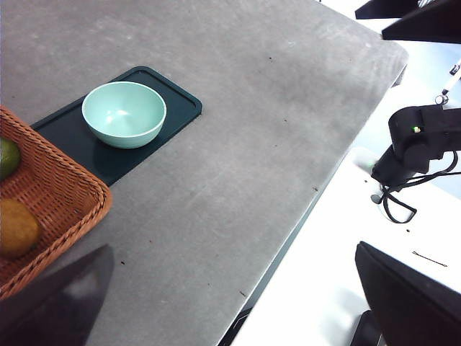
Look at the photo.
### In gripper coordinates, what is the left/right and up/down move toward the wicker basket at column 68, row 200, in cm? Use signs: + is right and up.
[-22.6, -11.6]

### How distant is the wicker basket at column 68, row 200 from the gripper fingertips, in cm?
38.9

